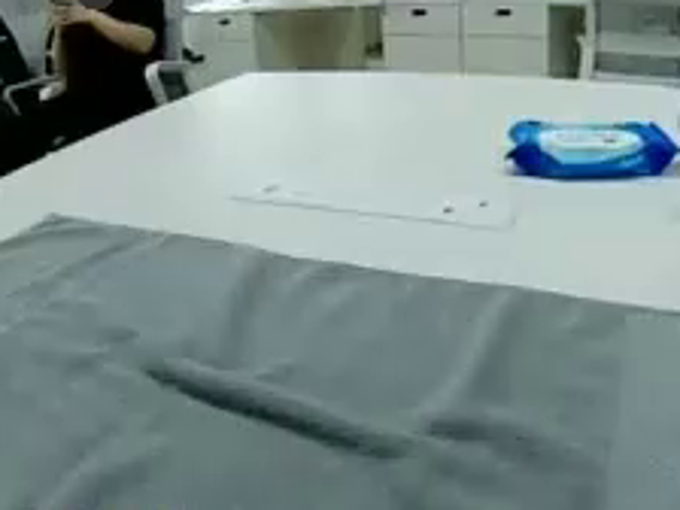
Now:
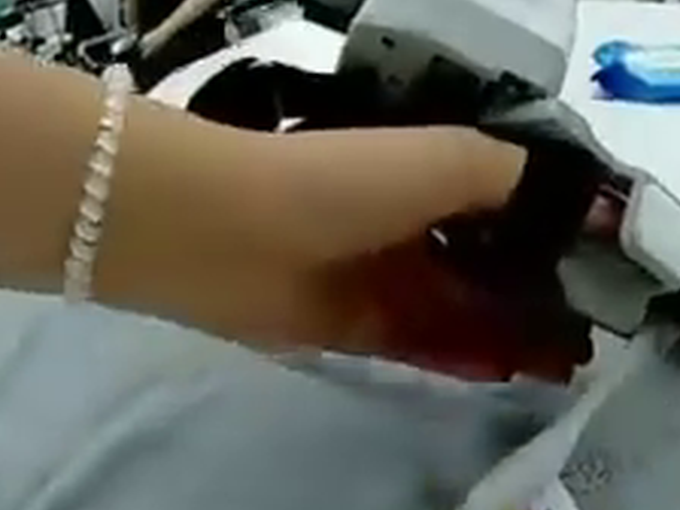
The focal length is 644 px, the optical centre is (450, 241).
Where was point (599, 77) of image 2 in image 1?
[514, 154]
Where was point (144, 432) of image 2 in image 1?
[114, 472]
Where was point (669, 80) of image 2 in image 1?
[579, 158]
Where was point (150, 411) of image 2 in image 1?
[117, 453]
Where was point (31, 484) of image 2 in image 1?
out of view
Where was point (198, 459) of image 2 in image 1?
[168, 496]
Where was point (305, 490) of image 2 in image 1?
out of view
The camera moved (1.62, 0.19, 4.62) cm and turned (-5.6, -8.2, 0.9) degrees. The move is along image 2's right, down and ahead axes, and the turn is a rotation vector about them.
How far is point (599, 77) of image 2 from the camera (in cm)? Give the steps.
Same point in image 1: (514, 154)
Lens distortion: too large to triangulate
Depth ≈ 59.0 cm
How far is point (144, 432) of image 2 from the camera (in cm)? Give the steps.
Same point in image 1: (114, 472)
Lens distortion: too large to triangulate
Depth ≈ 27.4 cm
